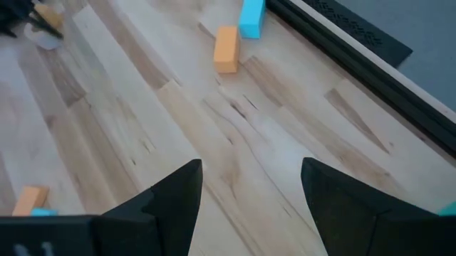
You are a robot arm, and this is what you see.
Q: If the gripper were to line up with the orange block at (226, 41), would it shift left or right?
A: left
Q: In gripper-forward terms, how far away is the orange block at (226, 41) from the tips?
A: about 10.1 in
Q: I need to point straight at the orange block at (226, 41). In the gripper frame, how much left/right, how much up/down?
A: left: 0.6 in / up: 2.3 in
